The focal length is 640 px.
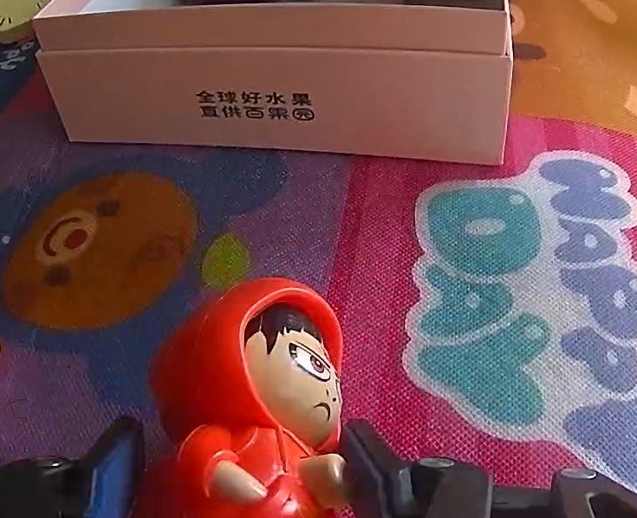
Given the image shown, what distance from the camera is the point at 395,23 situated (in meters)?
0.220

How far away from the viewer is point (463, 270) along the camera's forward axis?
0.726 feet

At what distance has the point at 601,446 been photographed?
0.168 meters

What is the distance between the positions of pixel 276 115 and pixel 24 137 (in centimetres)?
14.2

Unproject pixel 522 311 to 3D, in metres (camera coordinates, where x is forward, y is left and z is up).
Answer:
(0.206, -0.067, -0.017)

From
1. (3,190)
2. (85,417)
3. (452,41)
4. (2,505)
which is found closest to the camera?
(2,505)

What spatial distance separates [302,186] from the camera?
25.9 centimetres

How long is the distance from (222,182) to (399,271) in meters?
0.087

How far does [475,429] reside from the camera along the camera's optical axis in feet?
0.583

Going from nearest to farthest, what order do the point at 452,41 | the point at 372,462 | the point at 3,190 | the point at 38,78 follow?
1. the point at 372,462
2. the point at 452,41
3. the point at 3,190
4. the point at 38,78

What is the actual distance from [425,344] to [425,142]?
9.0 cm

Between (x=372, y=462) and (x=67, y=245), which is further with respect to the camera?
(x=67, y=245)

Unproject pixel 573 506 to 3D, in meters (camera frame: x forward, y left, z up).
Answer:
(0.081, -0.037, -0.034)

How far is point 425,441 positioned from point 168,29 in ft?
0.584

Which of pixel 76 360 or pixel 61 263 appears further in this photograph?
pixel 61 263

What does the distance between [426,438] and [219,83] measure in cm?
15.7

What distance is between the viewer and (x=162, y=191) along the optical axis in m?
0.265

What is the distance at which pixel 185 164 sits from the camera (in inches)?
10.87

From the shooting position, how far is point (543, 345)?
195 mm

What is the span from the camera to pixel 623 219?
0.757ft

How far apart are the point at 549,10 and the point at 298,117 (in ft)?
0.658

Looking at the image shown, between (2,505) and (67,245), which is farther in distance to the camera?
(67,245)

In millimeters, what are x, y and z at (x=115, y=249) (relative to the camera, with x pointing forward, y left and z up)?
(244, 79, 4)
